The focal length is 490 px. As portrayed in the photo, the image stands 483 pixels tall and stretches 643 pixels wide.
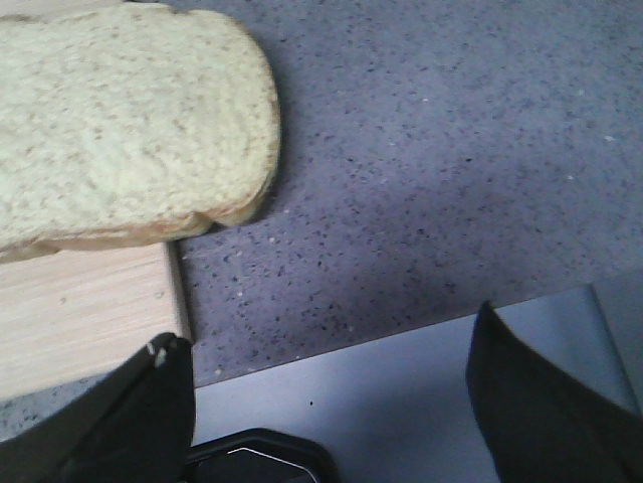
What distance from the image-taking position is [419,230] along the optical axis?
24.5 centimetres

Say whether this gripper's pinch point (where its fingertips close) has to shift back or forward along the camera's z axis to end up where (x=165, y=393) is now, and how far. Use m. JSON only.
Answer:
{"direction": "back", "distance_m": 0.018}

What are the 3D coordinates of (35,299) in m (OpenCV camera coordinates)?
(-0.127, 0.031, 0.224)

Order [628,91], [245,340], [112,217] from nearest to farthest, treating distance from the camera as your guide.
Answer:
[112,217] < [245,340] < [628,91]

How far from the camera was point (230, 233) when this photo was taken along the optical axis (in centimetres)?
24.6

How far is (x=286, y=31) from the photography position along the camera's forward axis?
0.270m

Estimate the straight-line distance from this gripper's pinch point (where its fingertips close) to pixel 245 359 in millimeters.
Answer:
125

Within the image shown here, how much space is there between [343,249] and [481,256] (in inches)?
2.67

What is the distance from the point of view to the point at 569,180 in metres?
0.251

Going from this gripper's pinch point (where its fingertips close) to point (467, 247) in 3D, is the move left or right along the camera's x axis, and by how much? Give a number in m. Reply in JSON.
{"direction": "right", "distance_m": 0.070}

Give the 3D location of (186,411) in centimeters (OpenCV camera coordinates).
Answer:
(-2.9, 4.0, 11.1)

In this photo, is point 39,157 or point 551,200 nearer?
point 39,157

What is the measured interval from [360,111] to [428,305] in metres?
0.105

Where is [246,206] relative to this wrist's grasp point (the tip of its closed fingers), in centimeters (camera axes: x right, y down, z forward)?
(-3.4, -4.2, 10.0)

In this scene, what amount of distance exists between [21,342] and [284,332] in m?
0.116

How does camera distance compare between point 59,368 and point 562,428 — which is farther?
point 59,368

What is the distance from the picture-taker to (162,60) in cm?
22.9

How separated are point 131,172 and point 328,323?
11.3 centimetres

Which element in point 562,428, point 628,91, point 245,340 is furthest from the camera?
point 628,91

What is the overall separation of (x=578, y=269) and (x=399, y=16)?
160 millimetres

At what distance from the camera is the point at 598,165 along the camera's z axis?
25.2 centimetres

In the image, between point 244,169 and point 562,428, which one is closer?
point 562,428

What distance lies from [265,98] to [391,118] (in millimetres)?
69

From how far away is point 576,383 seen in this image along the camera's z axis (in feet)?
0.280

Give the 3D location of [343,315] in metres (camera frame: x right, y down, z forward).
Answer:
(0.012, 0.041, 0.237)

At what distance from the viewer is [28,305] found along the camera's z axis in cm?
22.3

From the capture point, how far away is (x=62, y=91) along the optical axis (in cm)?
22.7
